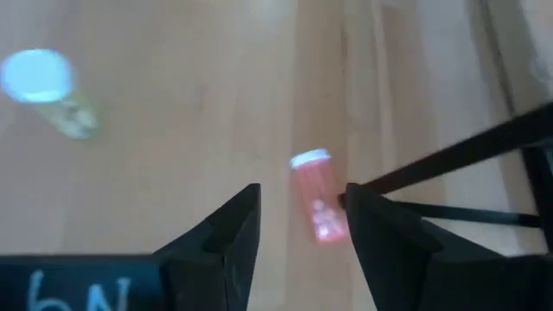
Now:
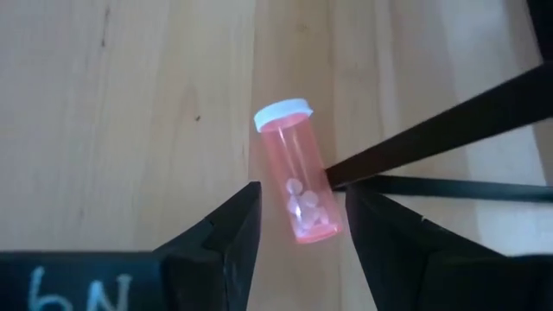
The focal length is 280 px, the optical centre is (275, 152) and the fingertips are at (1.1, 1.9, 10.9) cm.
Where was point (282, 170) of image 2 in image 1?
[310, 195]
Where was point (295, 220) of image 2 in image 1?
[318, 228]
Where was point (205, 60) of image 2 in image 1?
[260, 121]
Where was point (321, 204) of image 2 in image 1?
[336, 218]
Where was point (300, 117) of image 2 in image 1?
[322, 160]
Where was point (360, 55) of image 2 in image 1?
[367, 112]
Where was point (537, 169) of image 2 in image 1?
[502, 199]
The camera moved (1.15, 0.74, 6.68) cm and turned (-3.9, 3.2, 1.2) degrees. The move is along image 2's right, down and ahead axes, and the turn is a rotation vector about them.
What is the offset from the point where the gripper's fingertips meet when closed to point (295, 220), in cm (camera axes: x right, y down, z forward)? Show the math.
Match in image 1: (318, 228)
Lens distortion: small
With the camera's turn undone = (318, 228) rotated by (3.9, -3.2, -1.2) degrees = (303, 207)
Disparity in y = 207 - 220 = -13 px
Pixels from centre = 207 - 152 = 55 px
Depth = (focal length · move down - pixels from centre · move ahead) / disparity = (280 · 0.74 - 55 · 6.68) / (-13) = (207.2 - 367.4) / (-13) = -160.2 / (-13) = 12.3 cm
Right of the camera = (x - centre x) · depth / focal length = (295 - 275) · 12.3 / 280 = 0.9 cm
Down from the camera = (y - centre y) · depth / focal length = (220 - 152) · 12.3 / 280 = 3.0 cm
Offset = (right, down, depth) - fingertips = (0.9, 3.0, 12.3) - (1.1, 1.9, 10.9) = (-0.2, 1.1, 1.4) cm
Between the fingers? maybe
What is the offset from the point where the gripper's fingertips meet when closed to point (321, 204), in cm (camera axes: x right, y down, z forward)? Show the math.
Match in image 1: (336, 218)
Lens distortion: small
With the camera's turn undone = (336, 218) rotated by (3.9, -3.2, -1.2) degrees = (320, 196)
Disparity in y = 196 - 204 = -8 px, too small to triangulate
Depth by eye ≈ 13.0 cm
Right of the camera = (x - centre x) · depth / focal length = (321 - 275) · 13.0 / 280 = 2.1 cm
Down from the camera = (y - centre y) · depth / focal length = (204 - 152) · 13.0 / 280 = 2.4 cm
Offset = (right, down, depth) - fingertips = (2.1, 2.4, 13.0) - (1.1, 1.9, 10.9) = (1.0, 0.5, 2.1) cm
Between the fingers? no
